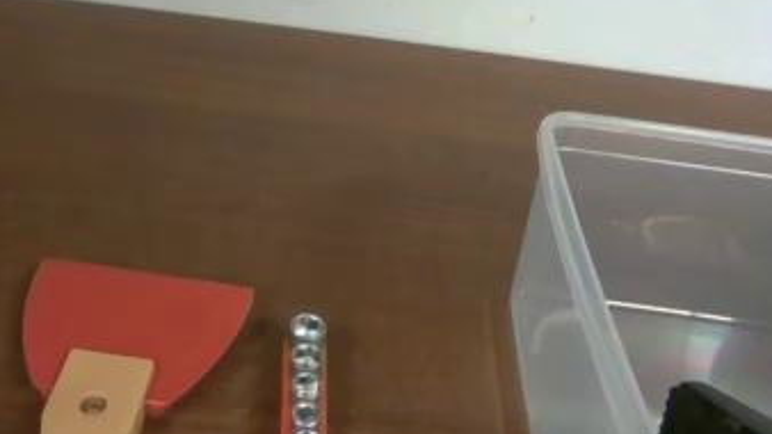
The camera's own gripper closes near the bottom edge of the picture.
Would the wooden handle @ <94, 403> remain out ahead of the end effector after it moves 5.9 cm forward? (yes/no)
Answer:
Yes
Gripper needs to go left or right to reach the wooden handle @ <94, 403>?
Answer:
left
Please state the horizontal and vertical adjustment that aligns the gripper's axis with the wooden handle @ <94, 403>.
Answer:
8.0 cm left, 12.9 cm down
